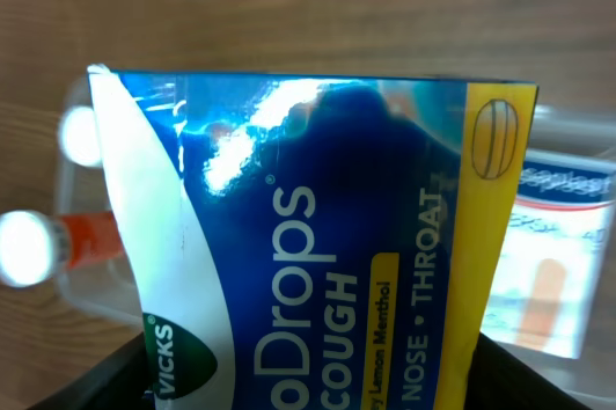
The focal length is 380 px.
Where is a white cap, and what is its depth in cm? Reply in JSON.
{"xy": [23, 242], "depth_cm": 17.1}
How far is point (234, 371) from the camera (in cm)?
6.9
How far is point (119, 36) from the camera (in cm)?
31.7
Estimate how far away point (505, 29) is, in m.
0.241
